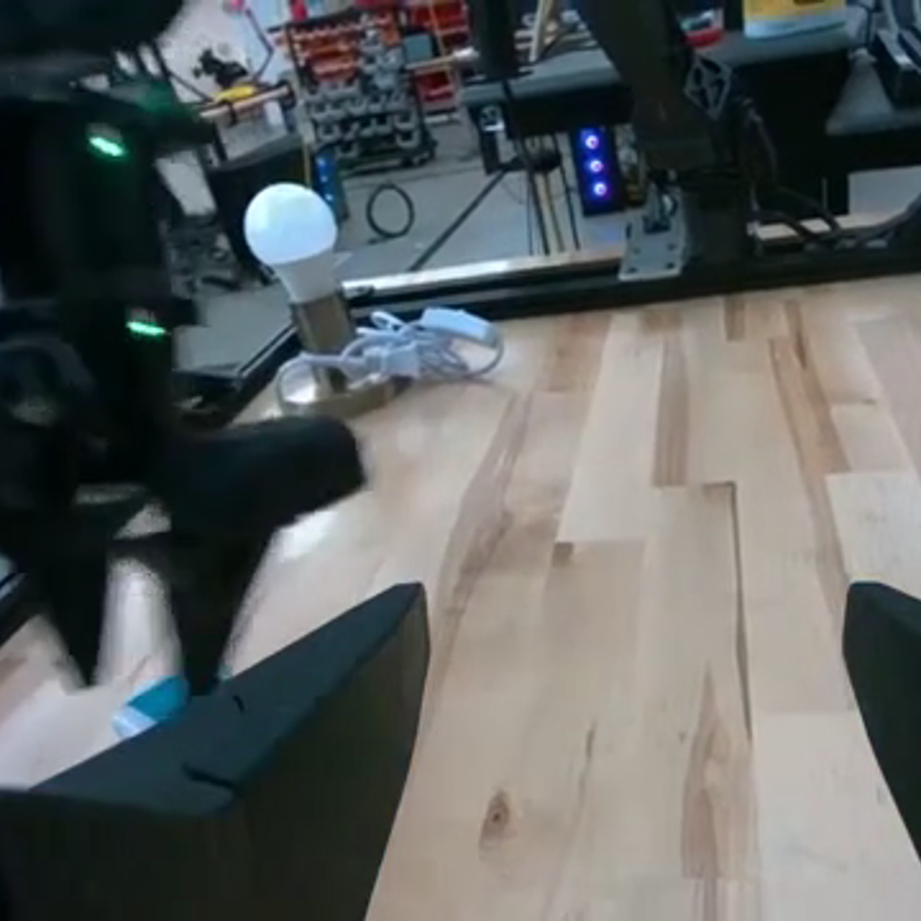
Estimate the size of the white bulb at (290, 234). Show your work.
Actual size ≈ 7.3 cm
Opposite edges: (288, 184), (293, 297)
Size in pixels = sqrt((293 - 288)^2 + (297 - 184)^2) = 113 px
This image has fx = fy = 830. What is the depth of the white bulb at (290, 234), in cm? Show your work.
Depth = focal length * actual size / size in pixels = 830 * 7.3 / 113 = 53.6 cm
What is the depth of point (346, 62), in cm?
480.4
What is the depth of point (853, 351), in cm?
52.7
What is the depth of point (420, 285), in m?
0.76
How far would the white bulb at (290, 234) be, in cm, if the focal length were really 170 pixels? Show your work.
Depth = focal length * actual size / size in pixels = 170 * 7.3 / 113 = 11.0 cm
